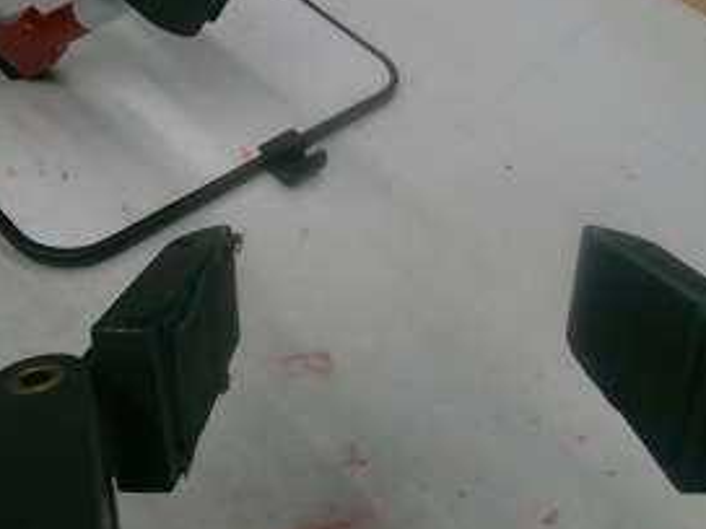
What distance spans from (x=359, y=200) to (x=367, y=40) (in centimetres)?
9.7

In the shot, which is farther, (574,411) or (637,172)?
(637,172)

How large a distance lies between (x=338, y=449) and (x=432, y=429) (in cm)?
2.7

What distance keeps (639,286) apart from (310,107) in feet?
0.530

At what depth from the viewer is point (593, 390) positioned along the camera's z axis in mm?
172

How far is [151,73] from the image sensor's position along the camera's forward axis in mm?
208

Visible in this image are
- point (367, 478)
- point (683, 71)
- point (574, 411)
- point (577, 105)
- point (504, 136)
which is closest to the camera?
point (367, 478)

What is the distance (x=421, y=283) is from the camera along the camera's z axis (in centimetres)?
18.3

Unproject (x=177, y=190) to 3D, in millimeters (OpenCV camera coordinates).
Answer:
(-56, -24, 181)

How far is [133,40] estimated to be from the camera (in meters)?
0.217

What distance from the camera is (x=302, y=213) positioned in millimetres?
189

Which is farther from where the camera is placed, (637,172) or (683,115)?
(683,115)

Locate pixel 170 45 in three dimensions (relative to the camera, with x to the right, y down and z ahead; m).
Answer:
(-0.072, -0.086, 0.220)

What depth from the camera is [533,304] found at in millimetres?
187

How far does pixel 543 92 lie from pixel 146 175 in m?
0.180

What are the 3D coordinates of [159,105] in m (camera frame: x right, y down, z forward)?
(-0.069, -0.057, 0.200)

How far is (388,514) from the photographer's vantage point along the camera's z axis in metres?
0.141

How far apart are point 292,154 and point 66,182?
0.238 feet

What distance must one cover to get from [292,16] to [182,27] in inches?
4.52

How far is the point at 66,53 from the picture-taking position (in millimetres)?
205

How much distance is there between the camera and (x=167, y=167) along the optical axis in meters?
0.185

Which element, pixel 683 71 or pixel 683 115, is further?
pixel 683 71

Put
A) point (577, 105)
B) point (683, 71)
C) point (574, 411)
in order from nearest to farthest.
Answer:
1. point (574, 411)
2. point (577, 105)
3. point (683, 71)
